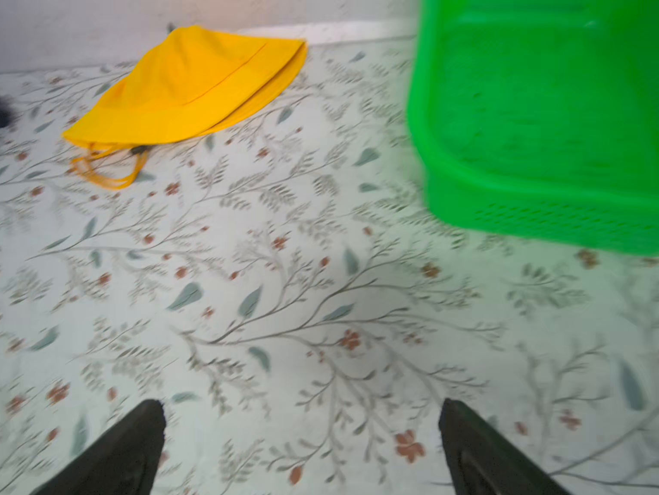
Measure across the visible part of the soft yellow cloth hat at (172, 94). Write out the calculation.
True size: about 28.3 cm
Edge pixels: (82, 147), (271, 38)
Size in the image = sqrt((271 - 82)^2 + (147 - 38)^2) = 218 px
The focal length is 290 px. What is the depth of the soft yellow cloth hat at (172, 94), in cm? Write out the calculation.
Depth = focal length * true size / size in the image = 290 * 28.3 / 218 = 37.6 cm
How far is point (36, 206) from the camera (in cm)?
33.6
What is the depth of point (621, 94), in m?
0.309
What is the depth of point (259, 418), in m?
0.217
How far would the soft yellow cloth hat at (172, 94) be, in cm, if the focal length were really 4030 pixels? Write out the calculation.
Depth = focal length * true size / size in the image = 4030 * 28.3 / 218 = 523.2 cm
